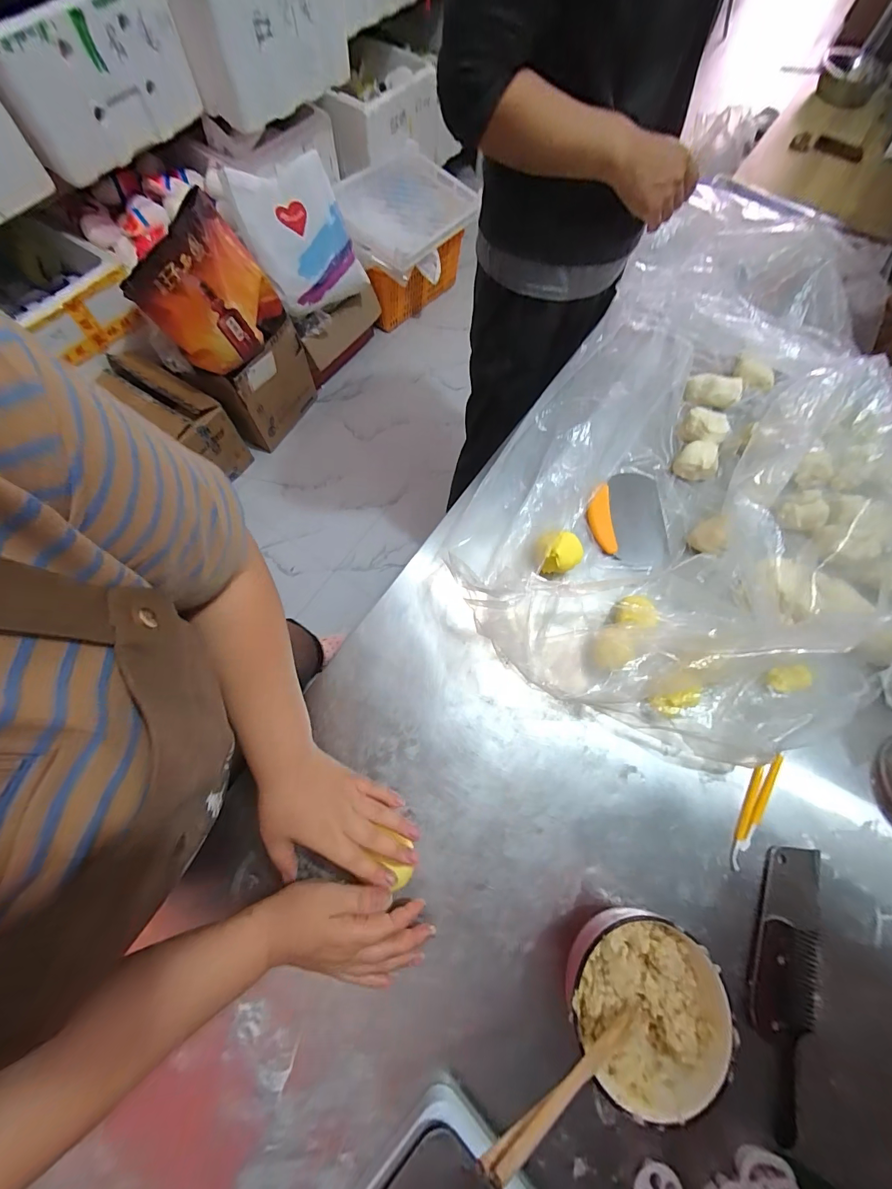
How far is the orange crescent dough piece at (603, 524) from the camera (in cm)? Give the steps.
Opposite edges: (600, 484), (612, 556)
Physical size ≈ 10.4 cm
Size in the image = sqrt((612 - 600)^2 + (556 - 484)^2) = 73 px
Focal length ≈ 400 px
Distance = focal length * physical size / size in the image = 400 * 10.4 / 73 = 57.0 cm
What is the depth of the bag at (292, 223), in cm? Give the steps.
Opposite edges: (235, 167), (294, 318)
Physical size ≈ 50.9 cm
Size in the image = sqrt((294 - 235)^2 + (318 - 167)^2) = 162 px
Distance = focal length * physical size / size in the image = 400 * 50.9 / 162 = 125.7 cm
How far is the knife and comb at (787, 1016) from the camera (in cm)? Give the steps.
Opposite edges: (785, 847), (779, 1147)
Physical size ≈ 30.2 cm
Size in the image = sqrt((785 - 779)^2 + (1147 - 847)^2) = 300 px
Distance = focal length * physical size / size in the image = 400 * 30.2 / 300 = 40.3 cm
